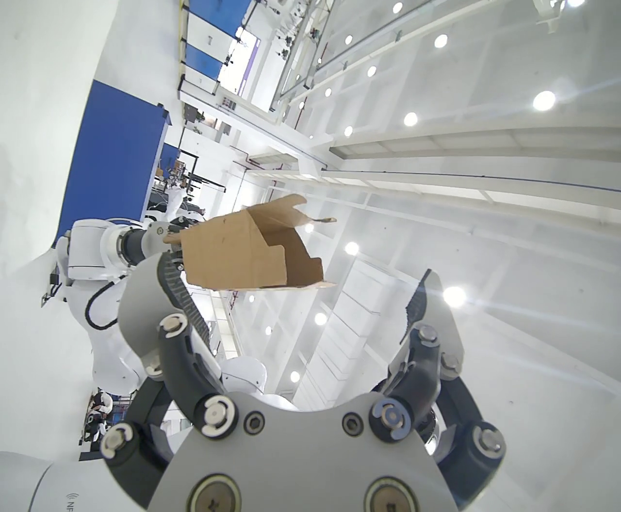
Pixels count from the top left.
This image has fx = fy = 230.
Q1. I need to know which of the surface at [110, 266] and the surface at [528, 242] is farther from the camera. Return JSON.
A1. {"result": "surface at [528, 242]"}

Q2. From where this photo was taken, how far away is the surface at [213, 79] (feet)? Return JSON.
A2. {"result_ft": 16.7}

Q3. how far is the surface at [514, 168] from the surface at [110, 266] in real life
I need it in feet. Return JSON.
A3. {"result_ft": 14.4}

Q4. Camera-to-surface at [72, 491] range (feet)? Return JSON.
A4. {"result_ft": 0.8}

Q5. What distance is the surface at [478, 52] from the camera at (feet)? Return JSON.
A5. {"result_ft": 10.1}

Q6. Looking at this photo, what's the depth of the surface at [514, 168] (feet)? Return JSON.
A6. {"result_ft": 9.9}

